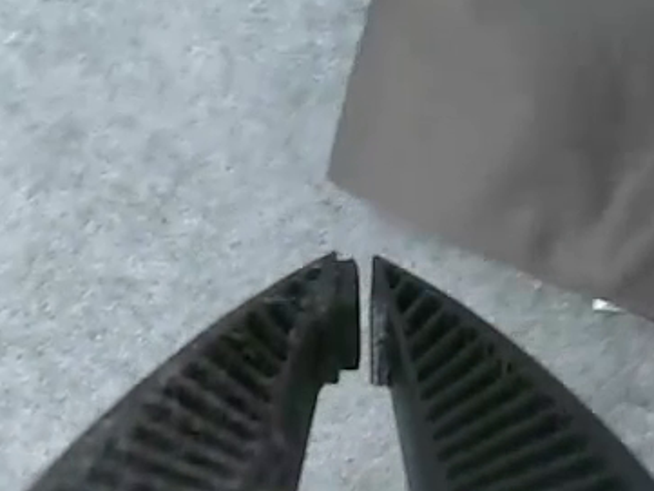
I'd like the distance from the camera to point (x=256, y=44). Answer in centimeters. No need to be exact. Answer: The depth of point (x=256, y=44) is 25 centimeters.
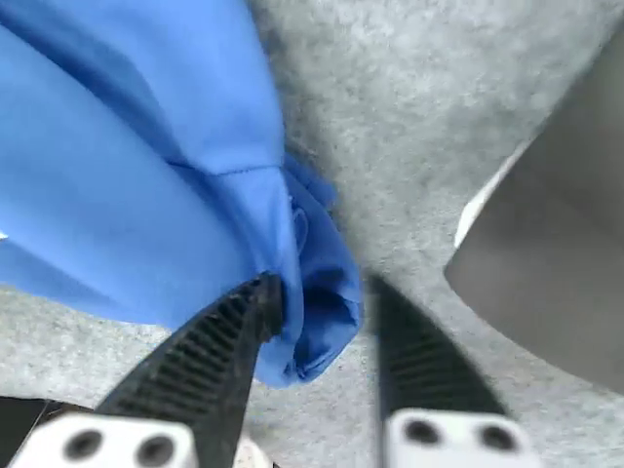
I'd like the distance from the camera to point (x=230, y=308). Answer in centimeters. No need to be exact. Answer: The depth of point (x=230, y=308) is 11 centimeters.
